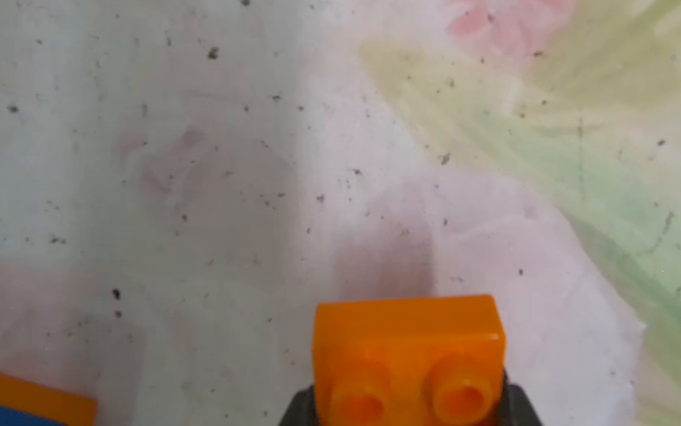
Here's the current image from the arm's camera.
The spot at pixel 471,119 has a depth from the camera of 11 cm.
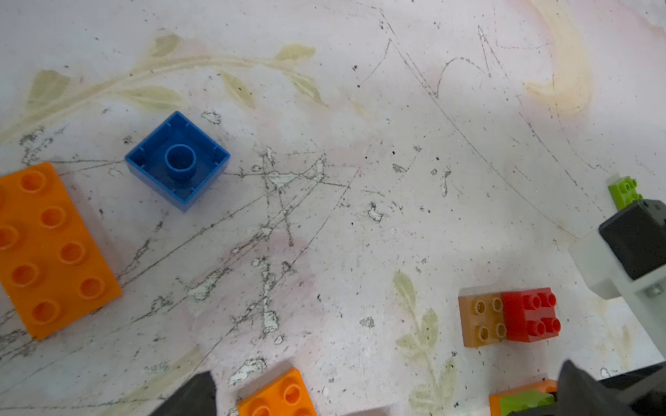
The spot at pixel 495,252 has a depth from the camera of 27 cm.
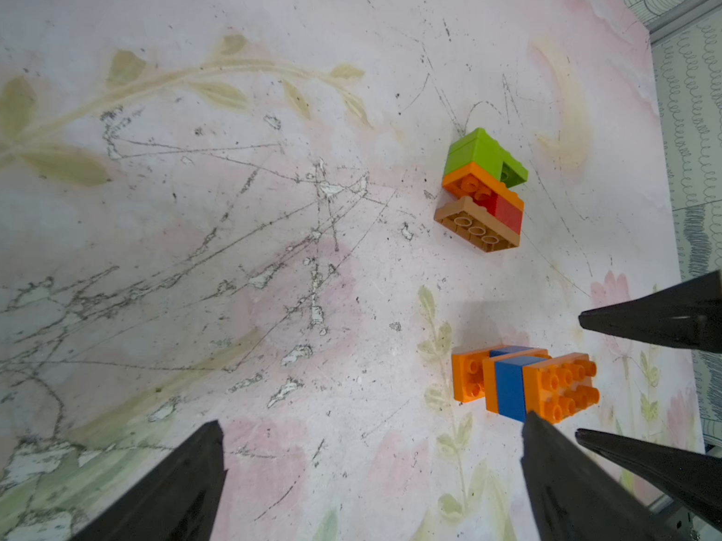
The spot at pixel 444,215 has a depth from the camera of 23 cm.
